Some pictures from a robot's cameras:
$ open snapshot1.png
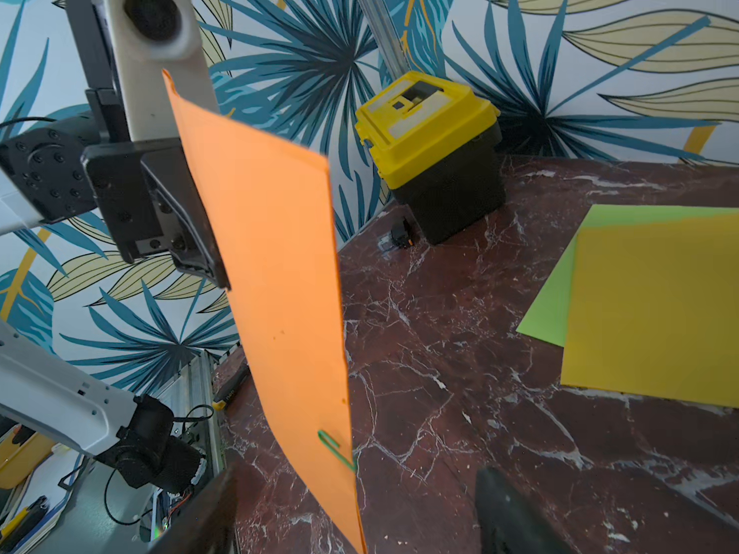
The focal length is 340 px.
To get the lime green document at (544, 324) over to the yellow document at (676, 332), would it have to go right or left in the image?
right
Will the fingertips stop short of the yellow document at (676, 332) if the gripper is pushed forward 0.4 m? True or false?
False
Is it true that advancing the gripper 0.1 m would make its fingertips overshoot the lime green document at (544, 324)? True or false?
False
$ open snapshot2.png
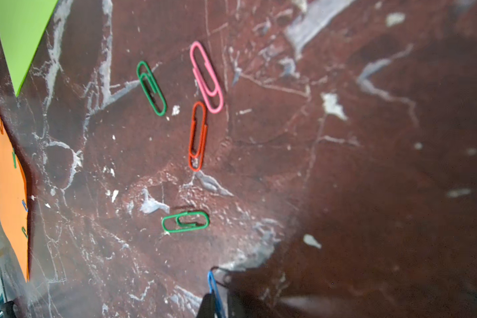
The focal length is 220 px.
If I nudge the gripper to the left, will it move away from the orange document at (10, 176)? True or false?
False
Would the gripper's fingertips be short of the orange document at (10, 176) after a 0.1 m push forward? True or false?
True
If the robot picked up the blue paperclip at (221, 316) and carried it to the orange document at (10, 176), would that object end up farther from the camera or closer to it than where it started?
farther
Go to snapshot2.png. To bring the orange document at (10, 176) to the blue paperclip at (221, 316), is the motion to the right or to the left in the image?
right
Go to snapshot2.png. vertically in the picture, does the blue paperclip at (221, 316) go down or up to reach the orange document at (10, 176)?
up
